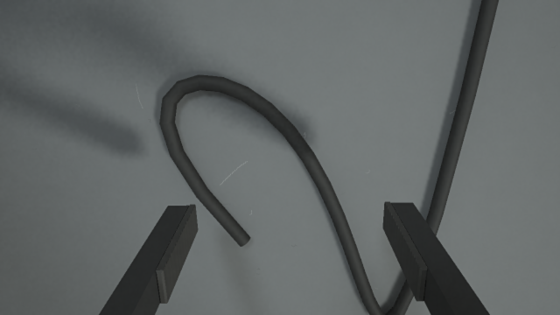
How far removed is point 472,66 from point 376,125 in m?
0.044

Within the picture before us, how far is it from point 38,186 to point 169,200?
0.186 feet

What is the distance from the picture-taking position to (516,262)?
0.193 meters

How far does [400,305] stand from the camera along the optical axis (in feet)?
0.624

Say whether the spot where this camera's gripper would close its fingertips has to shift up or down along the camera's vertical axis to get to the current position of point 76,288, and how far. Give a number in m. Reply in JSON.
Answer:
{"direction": "down", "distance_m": 0.041}

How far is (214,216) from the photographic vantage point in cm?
17.6

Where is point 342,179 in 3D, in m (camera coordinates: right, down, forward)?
(0.028, 0.010, 0.180)

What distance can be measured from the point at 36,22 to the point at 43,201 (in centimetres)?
7.6

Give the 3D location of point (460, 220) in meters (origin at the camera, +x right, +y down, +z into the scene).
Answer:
(0.084, 0.029, 0.187)

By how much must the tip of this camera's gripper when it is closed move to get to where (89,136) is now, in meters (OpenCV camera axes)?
(-0.084, -0.029, 0.031)

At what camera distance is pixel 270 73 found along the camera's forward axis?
16.8 cm

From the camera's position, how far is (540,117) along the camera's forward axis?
176mm

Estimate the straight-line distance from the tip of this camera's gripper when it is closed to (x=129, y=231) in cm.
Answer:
8.4

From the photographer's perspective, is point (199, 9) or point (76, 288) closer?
point (199, 9)

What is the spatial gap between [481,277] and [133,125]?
0.579 ft

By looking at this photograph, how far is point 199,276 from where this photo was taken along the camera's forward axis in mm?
189

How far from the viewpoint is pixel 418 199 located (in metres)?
0.184

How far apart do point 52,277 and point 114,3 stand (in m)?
0.126

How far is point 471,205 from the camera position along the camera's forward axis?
18.5cm

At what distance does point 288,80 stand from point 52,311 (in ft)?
0.509

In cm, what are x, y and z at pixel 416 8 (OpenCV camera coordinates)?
(5.5, -6.0, 16.3)

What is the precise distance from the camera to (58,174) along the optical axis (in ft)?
0.574
